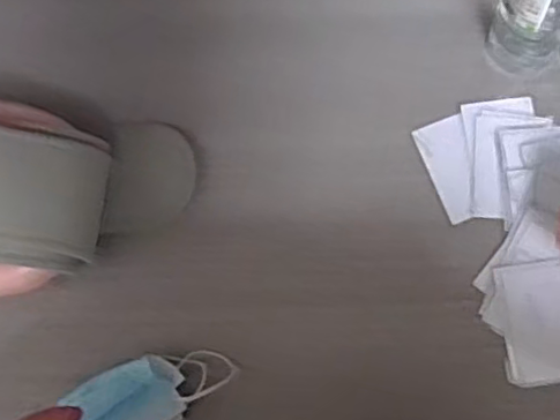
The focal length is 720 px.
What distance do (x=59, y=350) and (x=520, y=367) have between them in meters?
0.374

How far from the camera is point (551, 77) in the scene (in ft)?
2.032

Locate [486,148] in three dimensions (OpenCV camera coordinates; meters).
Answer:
(0.178, -0.054, 0.601)

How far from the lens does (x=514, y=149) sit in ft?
1.942

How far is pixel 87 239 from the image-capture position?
605 mm

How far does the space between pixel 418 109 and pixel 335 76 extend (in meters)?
0.077

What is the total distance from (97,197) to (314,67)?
20.7cm

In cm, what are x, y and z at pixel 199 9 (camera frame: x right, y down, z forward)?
(-6.9, -18.0, 66.6)

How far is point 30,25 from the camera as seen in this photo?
29.88 inches

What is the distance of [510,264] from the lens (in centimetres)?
57.3

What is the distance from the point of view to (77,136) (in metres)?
0.605

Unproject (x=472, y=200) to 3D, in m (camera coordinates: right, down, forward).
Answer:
(0.165, -0.009, 0.597)

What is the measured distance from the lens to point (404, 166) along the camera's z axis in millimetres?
618

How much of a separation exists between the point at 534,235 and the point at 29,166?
401 mm

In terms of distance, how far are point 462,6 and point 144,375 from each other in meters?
0.404

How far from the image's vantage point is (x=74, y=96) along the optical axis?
728 millimetres

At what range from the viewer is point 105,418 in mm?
578

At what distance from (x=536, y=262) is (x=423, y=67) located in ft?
0.629
